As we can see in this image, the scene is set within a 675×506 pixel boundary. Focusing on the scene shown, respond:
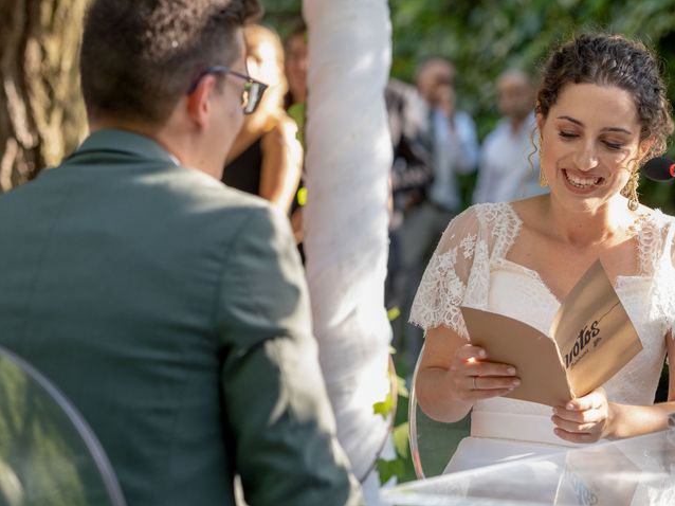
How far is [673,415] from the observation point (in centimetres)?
316

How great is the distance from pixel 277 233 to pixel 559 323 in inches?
41.1

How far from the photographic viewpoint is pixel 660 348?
3.41 metres

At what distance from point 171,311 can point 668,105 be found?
6.75 feet

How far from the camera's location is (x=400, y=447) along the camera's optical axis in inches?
107

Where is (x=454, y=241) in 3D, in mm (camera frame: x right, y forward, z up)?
(314, 3506, 30)

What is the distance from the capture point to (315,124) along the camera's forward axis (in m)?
2.42

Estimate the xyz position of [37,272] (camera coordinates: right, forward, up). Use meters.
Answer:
(-0.43, 1.87, -0.03)

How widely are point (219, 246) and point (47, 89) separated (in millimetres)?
3359

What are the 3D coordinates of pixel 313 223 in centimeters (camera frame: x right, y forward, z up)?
(-4, 243, 5)

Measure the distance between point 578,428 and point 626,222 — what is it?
0.80m

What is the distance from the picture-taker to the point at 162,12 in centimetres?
193

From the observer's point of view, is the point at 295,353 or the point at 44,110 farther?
the point at 44,110

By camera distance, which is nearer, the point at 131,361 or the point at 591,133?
the point at 131,361

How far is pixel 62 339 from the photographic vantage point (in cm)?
184

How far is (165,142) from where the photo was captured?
1987mm

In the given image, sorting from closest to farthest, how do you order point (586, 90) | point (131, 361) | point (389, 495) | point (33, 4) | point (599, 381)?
point (131, 361) → point (389, 495) → point (599, 381) → point (586, 90) → point (33, 4)

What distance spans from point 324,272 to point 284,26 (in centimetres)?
1221

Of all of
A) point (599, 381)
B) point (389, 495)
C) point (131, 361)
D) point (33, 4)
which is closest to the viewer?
point (131, 361)

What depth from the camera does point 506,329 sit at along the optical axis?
2.63m

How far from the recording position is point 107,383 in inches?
71.9

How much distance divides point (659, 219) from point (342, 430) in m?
1.48

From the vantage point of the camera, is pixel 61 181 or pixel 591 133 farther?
pixel 591 133
